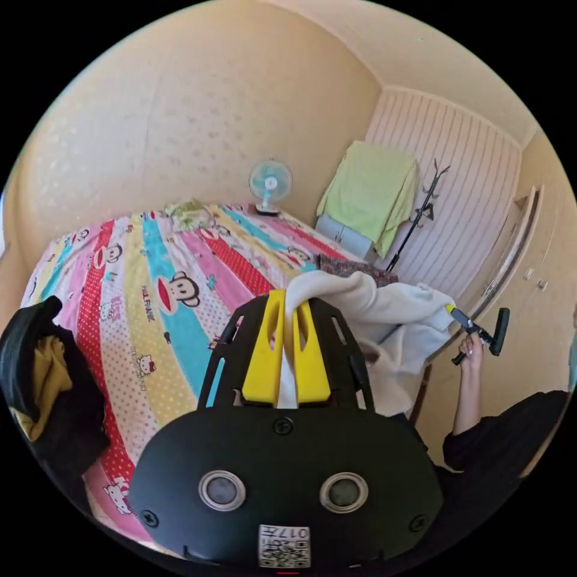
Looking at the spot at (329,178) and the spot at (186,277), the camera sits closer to the spot at (186,277).
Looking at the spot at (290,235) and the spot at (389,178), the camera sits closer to the spot at (290,235).
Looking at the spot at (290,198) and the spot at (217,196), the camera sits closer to the spot at (217,196).
